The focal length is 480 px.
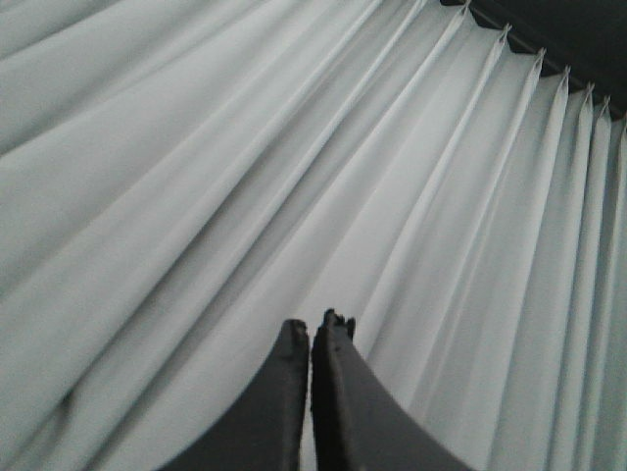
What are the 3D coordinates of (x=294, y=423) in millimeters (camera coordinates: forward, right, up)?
(72, -3, -31)

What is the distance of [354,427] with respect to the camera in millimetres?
71

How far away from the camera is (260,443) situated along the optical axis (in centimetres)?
6.6

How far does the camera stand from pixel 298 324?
116 millimetres

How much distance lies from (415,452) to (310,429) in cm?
4.6

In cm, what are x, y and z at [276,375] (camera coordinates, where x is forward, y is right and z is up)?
(8.6, -0.7, -2.8)

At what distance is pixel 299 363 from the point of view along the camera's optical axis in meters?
0.09

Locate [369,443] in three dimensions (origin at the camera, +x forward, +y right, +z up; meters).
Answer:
(0.067, 0.008, -0.031)

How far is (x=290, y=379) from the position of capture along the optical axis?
84mm

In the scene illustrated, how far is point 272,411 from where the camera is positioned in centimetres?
7.5

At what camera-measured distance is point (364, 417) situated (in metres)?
0.07

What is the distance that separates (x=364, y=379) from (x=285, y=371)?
1.4 cm

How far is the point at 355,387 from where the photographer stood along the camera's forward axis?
83 mm

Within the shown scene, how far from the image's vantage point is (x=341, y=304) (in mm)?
823
